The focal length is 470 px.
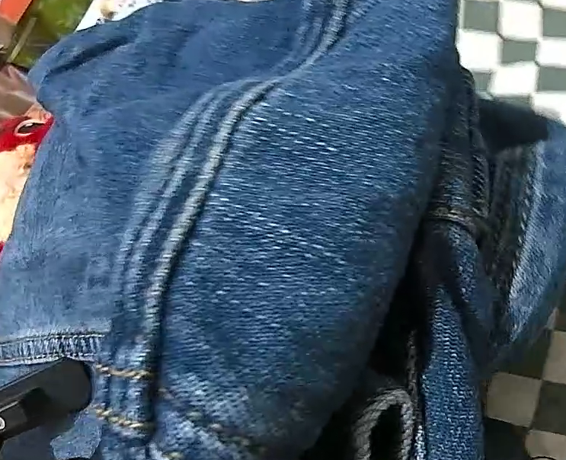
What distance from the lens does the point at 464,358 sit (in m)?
0.080

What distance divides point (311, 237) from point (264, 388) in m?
0.024

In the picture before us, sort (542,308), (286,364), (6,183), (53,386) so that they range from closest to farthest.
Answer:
(286,364) < (542,308) < (53,386) < (6,183)

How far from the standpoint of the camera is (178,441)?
0.218ft

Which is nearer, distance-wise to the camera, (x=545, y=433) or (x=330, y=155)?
(x=330, y=155)

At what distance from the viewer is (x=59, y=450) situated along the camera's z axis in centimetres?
14.8

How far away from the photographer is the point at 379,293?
7.2cm

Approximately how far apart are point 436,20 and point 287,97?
0.037 m

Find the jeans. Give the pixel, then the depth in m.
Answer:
(241,227), 0.073 m

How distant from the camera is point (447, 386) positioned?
7.7cm

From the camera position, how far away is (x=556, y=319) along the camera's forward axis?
118 mm

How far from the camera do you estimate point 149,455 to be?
67 mm

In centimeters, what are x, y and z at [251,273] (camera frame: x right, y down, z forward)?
(-0.5, 0.7, 7.2)

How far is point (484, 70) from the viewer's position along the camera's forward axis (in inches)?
5.72

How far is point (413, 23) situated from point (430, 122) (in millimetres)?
25

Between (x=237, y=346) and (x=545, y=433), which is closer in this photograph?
(x=237, y=346)

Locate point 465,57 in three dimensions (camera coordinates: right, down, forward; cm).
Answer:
(6.3, -6.2, 14.9)

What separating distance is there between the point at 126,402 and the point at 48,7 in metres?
1.584
